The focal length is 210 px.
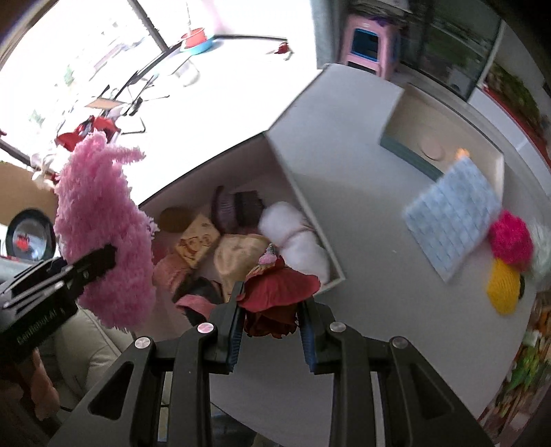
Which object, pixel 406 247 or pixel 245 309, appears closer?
pixel 245 309

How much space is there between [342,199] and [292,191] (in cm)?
8.2

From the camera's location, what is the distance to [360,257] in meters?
0.301

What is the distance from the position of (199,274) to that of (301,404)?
0.908ft

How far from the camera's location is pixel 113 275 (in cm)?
13.7

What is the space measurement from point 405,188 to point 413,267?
5.33 inches

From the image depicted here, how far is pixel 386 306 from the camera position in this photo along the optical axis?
27.6 cm

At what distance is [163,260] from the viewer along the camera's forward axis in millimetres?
298

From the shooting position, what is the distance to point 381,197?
0.314 metres

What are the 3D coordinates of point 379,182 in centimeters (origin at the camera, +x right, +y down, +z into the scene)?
(18.5, -9.0, 32.0)

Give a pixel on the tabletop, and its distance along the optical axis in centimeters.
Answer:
[362, 206], 31.7 centimeters

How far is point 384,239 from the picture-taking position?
0.299 m

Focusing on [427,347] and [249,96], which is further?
[249,96]

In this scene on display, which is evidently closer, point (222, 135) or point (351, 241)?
point (351, 241)

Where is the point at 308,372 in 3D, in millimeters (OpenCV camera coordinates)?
(58, 212, 274)

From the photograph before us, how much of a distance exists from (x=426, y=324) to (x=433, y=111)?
44.7cm

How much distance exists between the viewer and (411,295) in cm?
27.1

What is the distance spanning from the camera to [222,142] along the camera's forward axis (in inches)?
41.94
